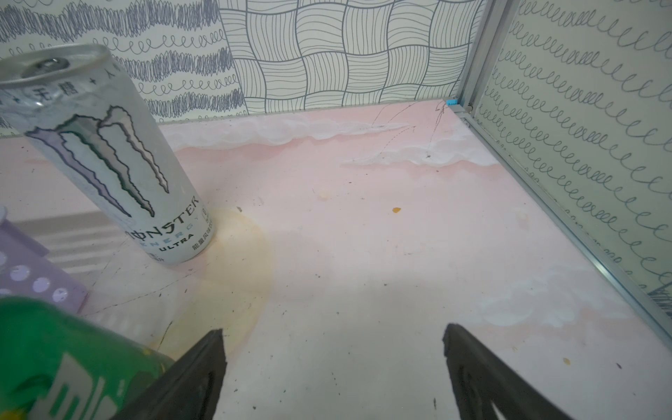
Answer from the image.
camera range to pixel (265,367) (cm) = 16
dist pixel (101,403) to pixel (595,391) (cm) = 26
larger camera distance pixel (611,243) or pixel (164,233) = pixel (611,243)
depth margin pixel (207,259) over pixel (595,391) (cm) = 7
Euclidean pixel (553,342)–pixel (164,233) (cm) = 29
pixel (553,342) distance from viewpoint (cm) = 16
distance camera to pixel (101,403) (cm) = 9
